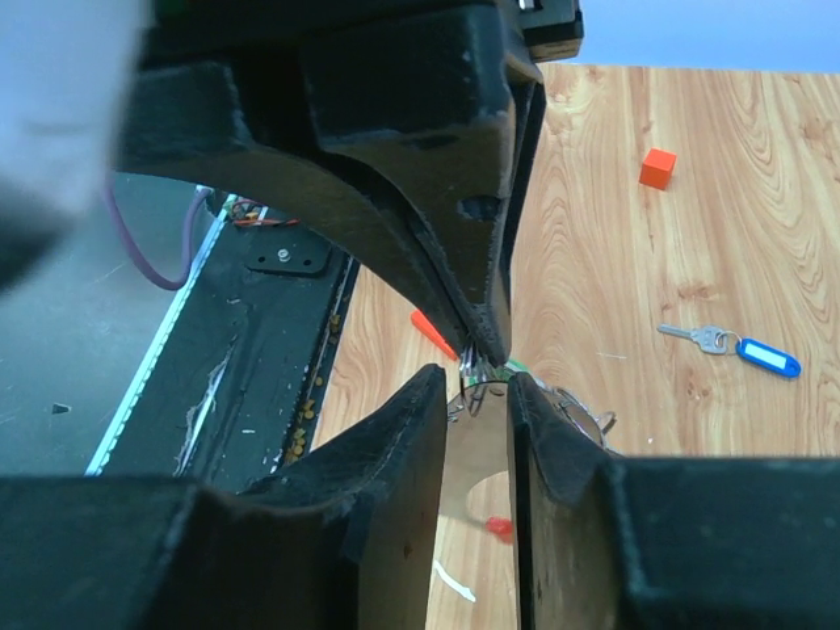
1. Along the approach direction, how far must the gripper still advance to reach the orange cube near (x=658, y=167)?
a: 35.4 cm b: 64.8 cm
a
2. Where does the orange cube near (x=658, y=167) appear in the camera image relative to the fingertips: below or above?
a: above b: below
a
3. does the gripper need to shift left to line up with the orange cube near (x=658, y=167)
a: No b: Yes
a
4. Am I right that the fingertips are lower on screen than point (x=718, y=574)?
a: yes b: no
b
